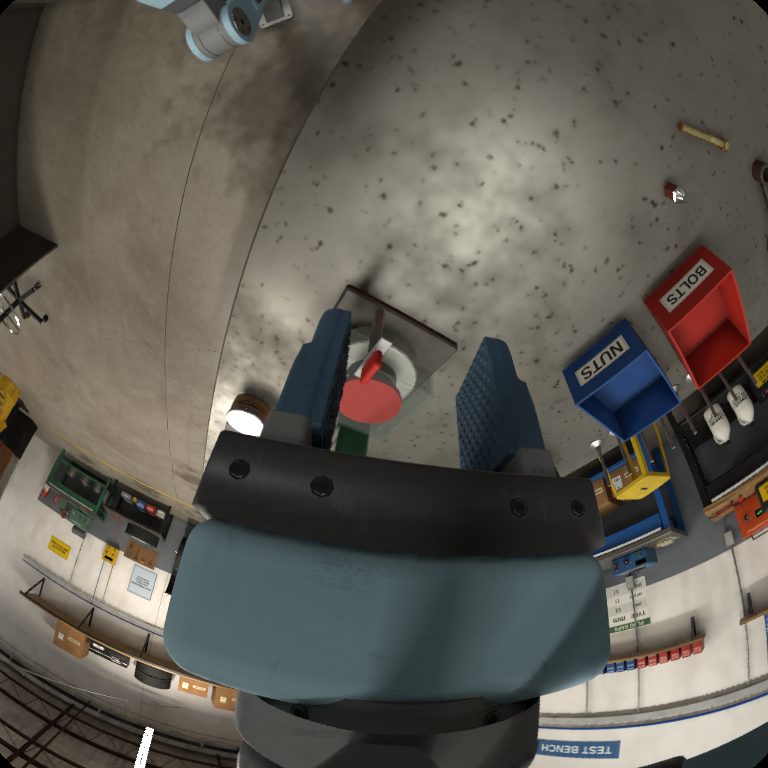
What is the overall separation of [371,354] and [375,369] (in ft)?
0.082

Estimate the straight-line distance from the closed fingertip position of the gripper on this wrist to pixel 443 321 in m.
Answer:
0.320

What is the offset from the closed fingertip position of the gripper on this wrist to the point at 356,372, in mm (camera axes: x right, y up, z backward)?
(-42, 3, -236)

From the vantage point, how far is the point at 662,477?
4.001 feet

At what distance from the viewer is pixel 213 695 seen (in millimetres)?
3017

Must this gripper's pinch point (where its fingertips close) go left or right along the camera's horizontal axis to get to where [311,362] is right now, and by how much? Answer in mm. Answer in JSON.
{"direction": "left", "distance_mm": 32}

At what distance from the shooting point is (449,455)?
680 millimetres

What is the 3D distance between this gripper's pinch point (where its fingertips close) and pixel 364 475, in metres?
0.074

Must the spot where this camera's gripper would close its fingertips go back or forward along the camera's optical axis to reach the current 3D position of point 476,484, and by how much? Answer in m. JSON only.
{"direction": "back", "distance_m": 0.064}

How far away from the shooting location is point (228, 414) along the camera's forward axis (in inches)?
22.25

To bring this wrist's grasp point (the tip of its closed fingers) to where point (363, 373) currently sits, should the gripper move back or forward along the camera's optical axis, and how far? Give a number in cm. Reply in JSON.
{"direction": "forward", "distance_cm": 21.3}

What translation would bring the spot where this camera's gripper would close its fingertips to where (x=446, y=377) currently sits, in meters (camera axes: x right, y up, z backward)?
(0.090, 0.000, -0.380)

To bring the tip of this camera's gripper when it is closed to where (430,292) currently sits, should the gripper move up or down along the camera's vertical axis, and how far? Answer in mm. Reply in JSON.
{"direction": "up", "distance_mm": 108}

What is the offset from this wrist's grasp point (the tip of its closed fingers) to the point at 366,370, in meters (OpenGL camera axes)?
(-0.029, 0.004, -0.207)

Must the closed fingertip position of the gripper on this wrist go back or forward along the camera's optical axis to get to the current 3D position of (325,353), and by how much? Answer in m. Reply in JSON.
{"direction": "back", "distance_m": 0.034}

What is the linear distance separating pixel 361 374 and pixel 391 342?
49mm

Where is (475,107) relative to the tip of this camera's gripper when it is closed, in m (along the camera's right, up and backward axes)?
(0.082, 0.269, -0.099)

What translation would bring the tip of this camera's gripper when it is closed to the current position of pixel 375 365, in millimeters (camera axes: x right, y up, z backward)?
(-19, 8, -192)

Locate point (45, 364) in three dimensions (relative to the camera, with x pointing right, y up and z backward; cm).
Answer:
(-355.7, 20.5, -201.7)

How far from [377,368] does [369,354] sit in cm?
2.7
